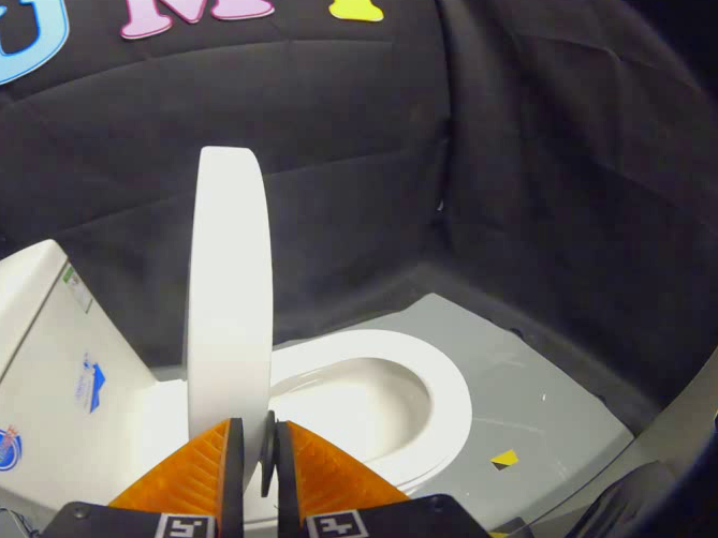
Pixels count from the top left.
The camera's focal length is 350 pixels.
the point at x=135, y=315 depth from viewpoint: 858 millimetres
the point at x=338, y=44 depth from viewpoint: 708 millimetres
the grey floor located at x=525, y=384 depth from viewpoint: 937 millimetres
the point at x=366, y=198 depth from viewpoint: 1025 millimetres
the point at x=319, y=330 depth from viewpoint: 1257 millimetres
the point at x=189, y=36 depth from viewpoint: 537 millimetres
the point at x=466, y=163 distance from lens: 1009 millimetres
